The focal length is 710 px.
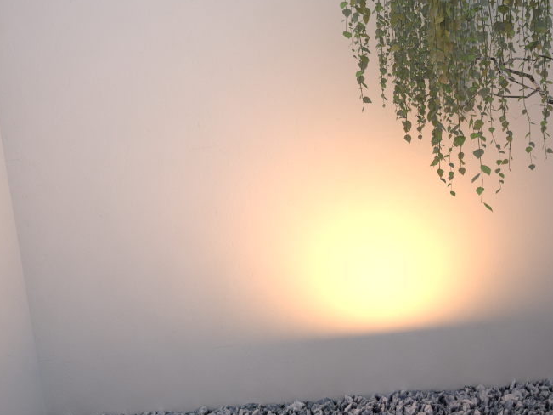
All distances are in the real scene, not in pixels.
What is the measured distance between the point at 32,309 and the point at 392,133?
5.68 feet

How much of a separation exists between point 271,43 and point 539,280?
154 cm

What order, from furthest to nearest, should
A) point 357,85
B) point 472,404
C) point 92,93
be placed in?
point 92,93 → point 357,85 → point 472,404

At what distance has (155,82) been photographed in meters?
3.27

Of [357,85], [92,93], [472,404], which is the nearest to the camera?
[472,404]

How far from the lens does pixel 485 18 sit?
2213mm

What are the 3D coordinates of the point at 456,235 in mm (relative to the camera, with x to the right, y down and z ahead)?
(767, 115, 3048)

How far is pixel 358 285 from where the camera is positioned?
317 centimetres

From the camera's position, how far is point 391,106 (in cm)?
306

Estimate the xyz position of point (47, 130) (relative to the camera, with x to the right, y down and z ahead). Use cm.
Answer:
(-91, -31, 339)

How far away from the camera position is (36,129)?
3404mm

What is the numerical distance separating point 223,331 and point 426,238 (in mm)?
980

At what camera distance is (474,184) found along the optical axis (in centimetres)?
301

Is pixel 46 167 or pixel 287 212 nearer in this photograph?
pixel 287 212

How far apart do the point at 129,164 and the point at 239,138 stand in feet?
1.56

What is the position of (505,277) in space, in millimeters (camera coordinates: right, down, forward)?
(990, 304, 3016)

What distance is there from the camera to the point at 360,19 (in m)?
3.05

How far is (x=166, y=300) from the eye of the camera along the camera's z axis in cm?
337

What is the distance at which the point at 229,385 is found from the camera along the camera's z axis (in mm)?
3349

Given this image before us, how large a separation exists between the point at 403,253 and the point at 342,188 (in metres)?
0.39

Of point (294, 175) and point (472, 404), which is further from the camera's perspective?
point (294, 175)

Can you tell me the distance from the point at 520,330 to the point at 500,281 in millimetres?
247
